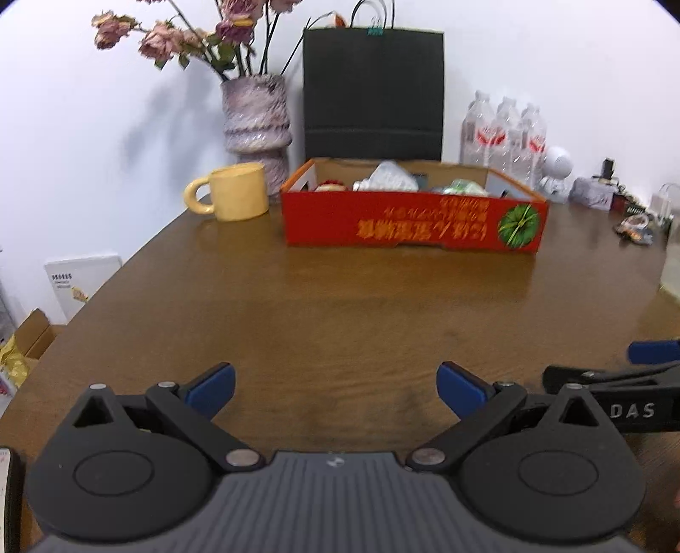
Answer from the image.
distance between the spot at [176, 131] and the yellow mug located at [236, 191] ... 34.6cm
the yellow mug located at [236, 191] observed depth ... 44.8cm
spatial distance the spot at [400, 377] to the spot at [227, 163] ... 63.1cm
